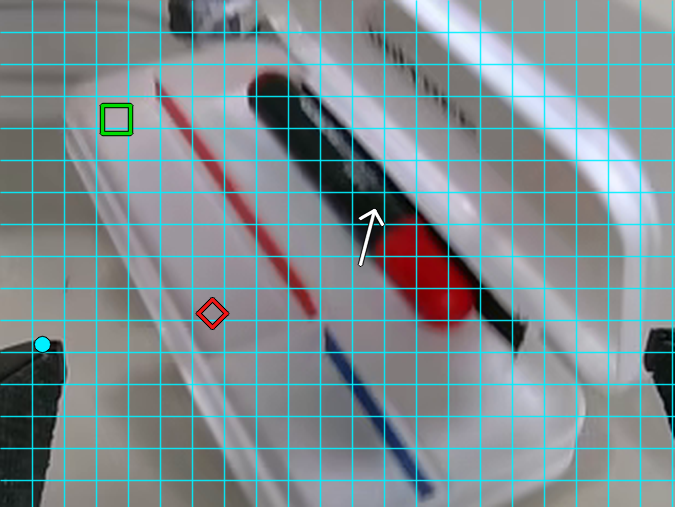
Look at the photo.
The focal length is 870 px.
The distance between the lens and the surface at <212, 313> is 24.6 centimeters.
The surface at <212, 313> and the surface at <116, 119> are 9.8 centimeters apart.
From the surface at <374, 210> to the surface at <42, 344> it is 16.9 centimeters.
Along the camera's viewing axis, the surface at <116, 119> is 30.5 centimeters out.
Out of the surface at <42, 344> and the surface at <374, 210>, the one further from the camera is the surface at <374, 210>.
